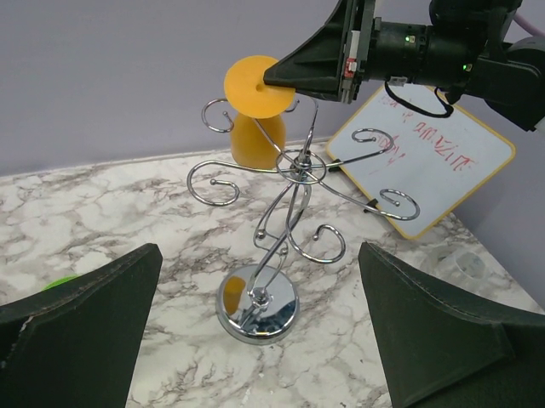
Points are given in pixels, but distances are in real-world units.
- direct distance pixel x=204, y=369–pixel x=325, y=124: 713 millimeters
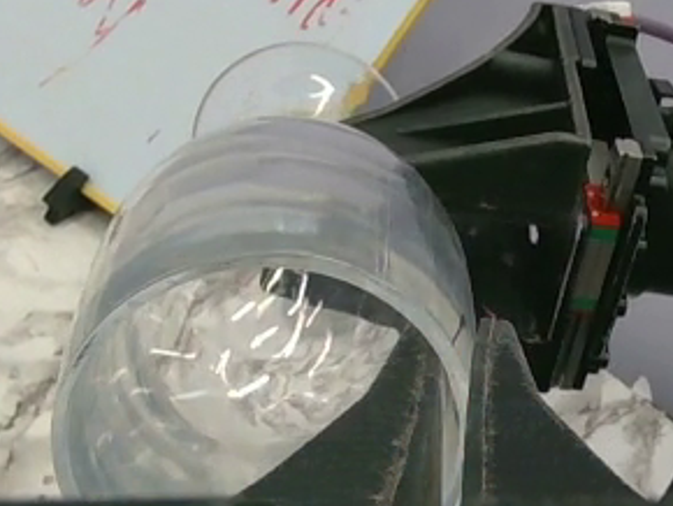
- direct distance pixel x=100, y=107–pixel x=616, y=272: 488 millimeters
